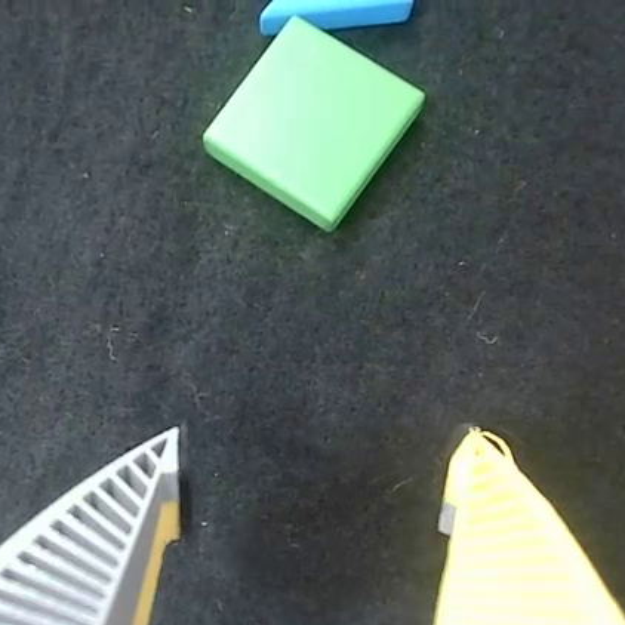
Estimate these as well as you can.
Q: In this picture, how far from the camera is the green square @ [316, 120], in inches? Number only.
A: 5.8
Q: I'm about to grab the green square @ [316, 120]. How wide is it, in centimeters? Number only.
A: 3.6
